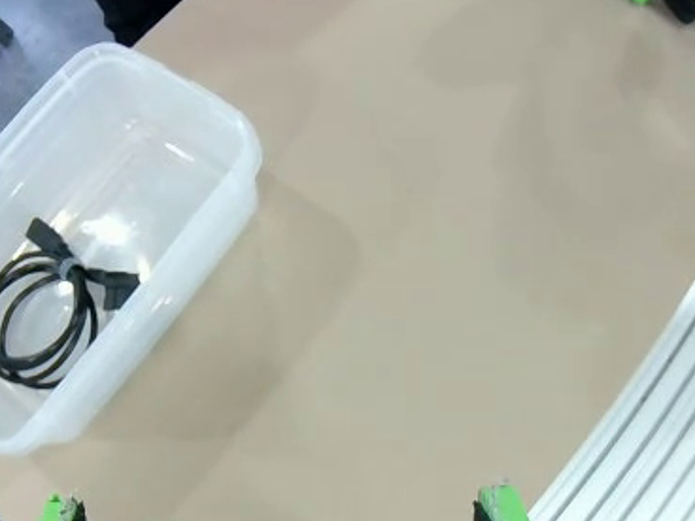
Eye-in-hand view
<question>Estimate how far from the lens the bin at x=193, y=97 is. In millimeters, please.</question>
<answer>About 539 millimeters</answer>
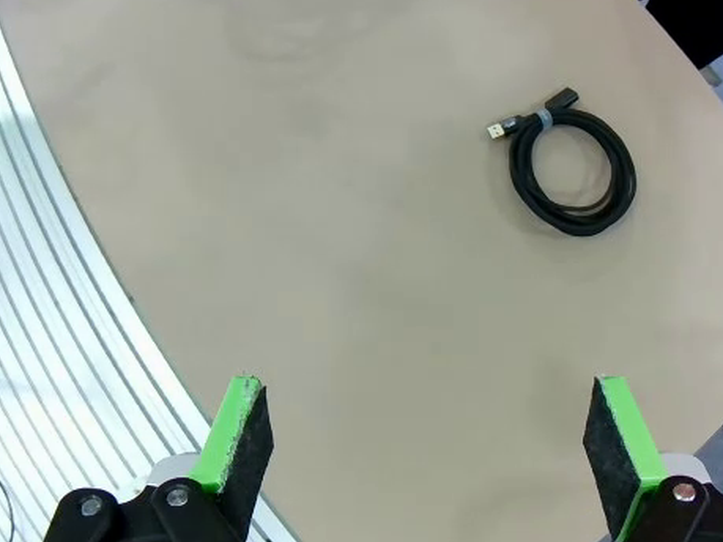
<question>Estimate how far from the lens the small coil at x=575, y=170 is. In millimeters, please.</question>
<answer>About 502 millimeters</answer>
